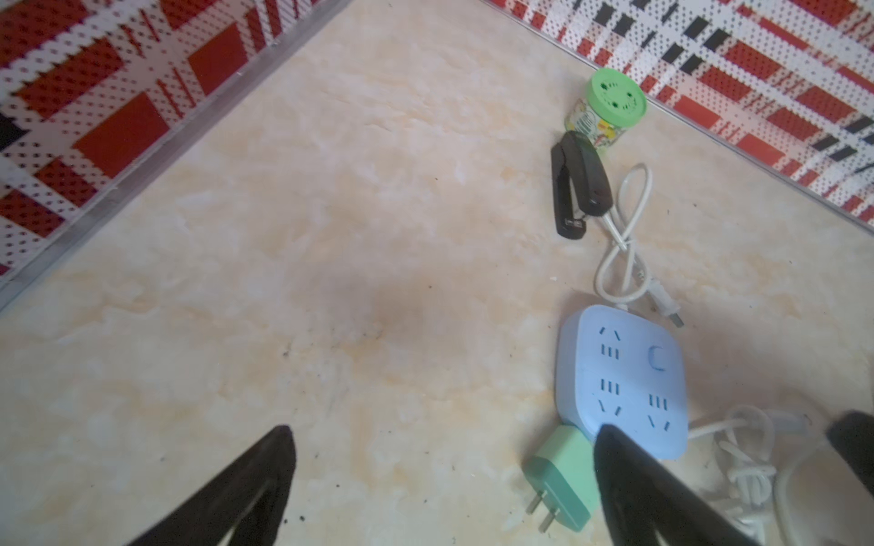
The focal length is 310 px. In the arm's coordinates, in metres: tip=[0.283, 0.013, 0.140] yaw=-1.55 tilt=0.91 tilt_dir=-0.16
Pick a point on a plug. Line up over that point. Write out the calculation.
Plug: at (562, 477)
Where the gripper would land: (397, 432)
Gap right in the picture ≈ 0.108 m
Gap up in the picture ≈ -0.026 m
Picture right, in the arm's axes = (cos(yaw), sin(yaw)) = (cos(-1.55), sin(-1.55)) = (0.021, -1.000)
Picture up, in the arm's axes = (-sin(yaw), cos(yaw)) = (1.000, 0.021)
Move = gap right × picture right + gap up × picture up = 0.108 × (0.021, -1.000) + (-0.026) × (1.000, 0.021) = (-0.024, -0.109) m
Target = tip + move = (0.283, 0.013) + (-0.024, -0.109) = (0.259, -0.096) m
Distance to move = √((-0.024)² + (-0.109)²) = 0.112 m
Lined up before moving (within 0.02 m)? 0.112 ≥ 0.02, so no
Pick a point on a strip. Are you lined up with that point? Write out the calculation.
Strip: at (624, 378)
Where the gripper would land: (397, 432)
Gap right in the picture ≈ 0.169 m
Gap up in the picture ≈ 0.032 m
Picture right, in the arm's axes = (cos(yaw), sin(yaw)) = (cos(-1.55), sin(-1.55)) = (0.021, -1.000)
Picture up, in the arm's axes = (-sin(yaw), cos(yaw)) = (1.000, 0.021)
Move = gap right × picture right + gap up × picture up = 0.169 × (0.021, -1.000) + 0.032 × (1.000, 0.021) = (0.036, -0.168) m
Target = tip + move = (0.283, 0.013) + (0.036, -0.168) = (0.319, -0.155) m
Distance to move = √(0.036² + (-0.168)²) = 0.172 m
Lined up (within 0.02 m)? 0.172 ≥ 0.02, so no
